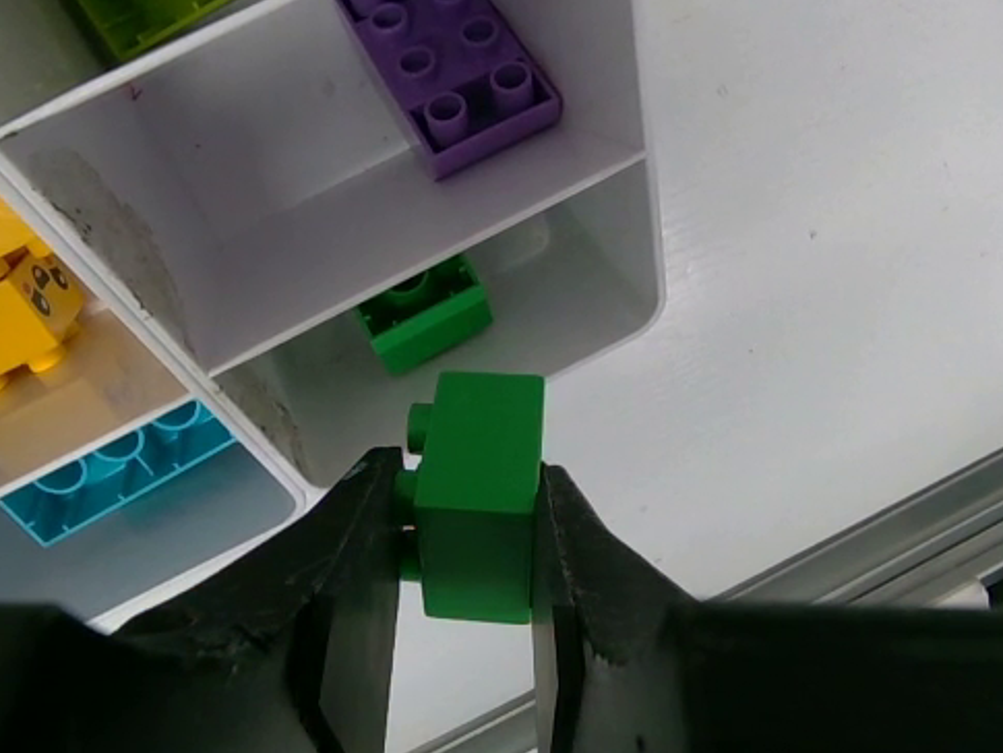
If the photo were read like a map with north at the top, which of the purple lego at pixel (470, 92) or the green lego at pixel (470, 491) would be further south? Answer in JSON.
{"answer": "the green lego"}

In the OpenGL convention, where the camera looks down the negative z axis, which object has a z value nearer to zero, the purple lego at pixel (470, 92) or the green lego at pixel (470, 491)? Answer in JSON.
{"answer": "the green lego"}

